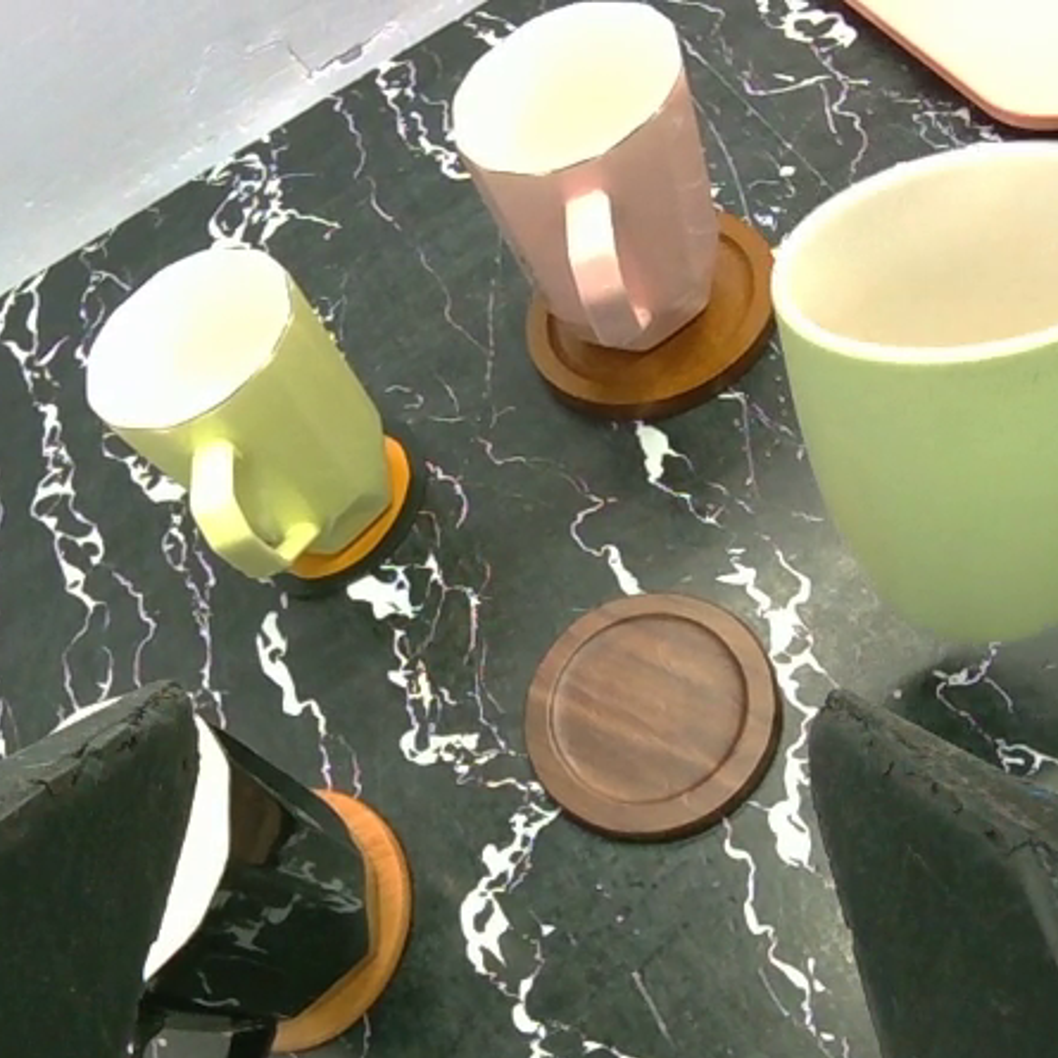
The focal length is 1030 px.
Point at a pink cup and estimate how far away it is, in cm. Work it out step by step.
Location: (574, 112)
Edge pixels: (486, 202), (703, 157)
Size in the image = √((703 - 486)² + (202 - 157)²) = 222 px
Real size ≈ 7.8 cm
Distance = focal length × real size / size in the image = 1030 × 7.8 / 222 = 36.2 cm
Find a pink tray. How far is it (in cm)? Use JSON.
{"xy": [1049, 60], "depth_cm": 43.5}
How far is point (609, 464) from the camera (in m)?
0.42
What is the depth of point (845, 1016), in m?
0.30
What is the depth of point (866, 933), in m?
0.13
